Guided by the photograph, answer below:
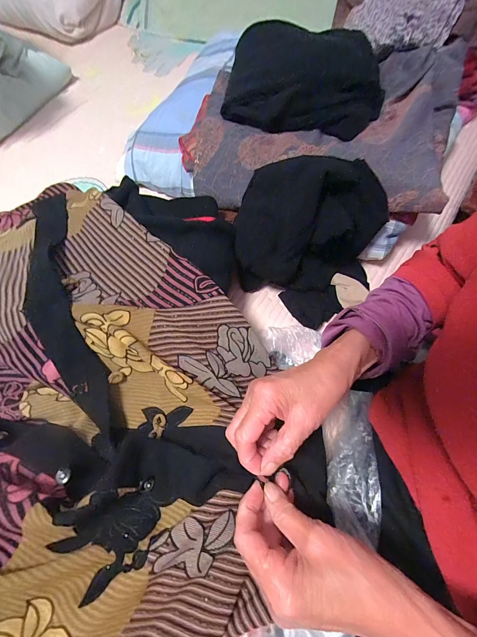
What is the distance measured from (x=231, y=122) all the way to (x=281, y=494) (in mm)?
481

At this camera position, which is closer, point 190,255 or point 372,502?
point 372,502

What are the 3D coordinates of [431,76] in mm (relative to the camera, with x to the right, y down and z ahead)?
(266, -334, 390)

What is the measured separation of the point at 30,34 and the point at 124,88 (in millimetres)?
348

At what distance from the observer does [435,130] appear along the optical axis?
0.391 m

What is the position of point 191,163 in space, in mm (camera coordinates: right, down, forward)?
(-73, -241, 438)

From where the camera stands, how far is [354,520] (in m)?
0.272

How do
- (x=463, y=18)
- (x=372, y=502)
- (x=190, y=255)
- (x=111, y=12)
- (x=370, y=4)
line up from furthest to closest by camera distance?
1. (x=111, y=12)
2. (x=370, y=4)
3. (x=463, y=18)
4. (x=190, y=255)
5. (x=372, y=502)

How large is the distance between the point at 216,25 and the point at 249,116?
0.723m

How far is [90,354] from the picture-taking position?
0.301m

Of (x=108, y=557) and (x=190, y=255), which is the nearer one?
(x=108, y=557)

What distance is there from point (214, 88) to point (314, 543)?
1.974 ft

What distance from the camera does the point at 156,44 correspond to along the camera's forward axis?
2.424 feet

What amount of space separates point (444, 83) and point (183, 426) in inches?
21.99

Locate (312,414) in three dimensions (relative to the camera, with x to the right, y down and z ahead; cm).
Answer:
(6.0, 7.7, 22.7)

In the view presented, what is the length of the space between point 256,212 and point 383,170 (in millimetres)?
169

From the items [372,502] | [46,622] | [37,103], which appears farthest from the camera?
[37,103]

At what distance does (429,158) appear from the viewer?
1.234ft

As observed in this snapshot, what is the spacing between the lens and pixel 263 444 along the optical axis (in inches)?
10.20

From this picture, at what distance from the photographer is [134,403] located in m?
0.307

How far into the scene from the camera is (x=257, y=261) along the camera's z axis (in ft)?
1.270

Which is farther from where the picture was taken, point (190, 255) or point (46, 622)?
point (190, 255)

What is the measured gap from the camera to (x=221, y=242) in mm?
370
